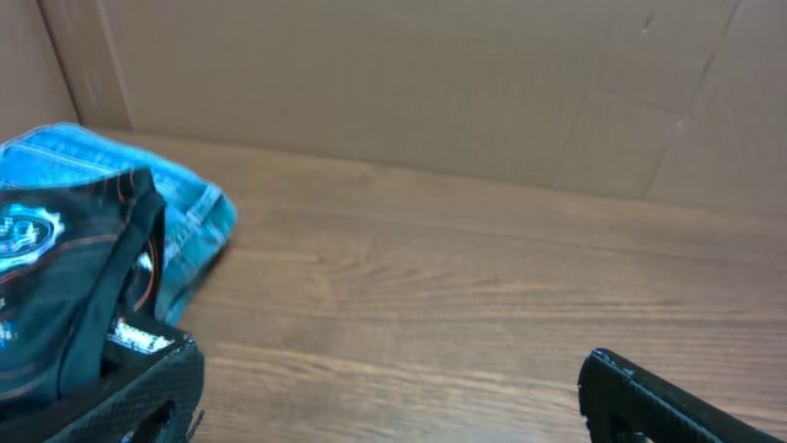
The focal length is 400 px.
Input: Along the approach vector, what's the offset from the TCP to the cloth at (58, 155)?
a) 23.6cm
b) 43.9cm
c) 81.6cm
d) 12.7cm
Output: a) 23.6cm
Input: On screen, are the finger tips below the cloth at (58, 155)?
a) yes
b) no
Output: a) yes
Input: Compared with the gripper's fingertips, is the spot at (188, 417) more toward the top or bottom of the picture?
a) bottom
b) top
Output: a) bottom
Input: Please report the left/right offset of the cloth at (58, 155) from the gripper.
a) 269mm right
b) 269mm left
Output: b) 269mm left
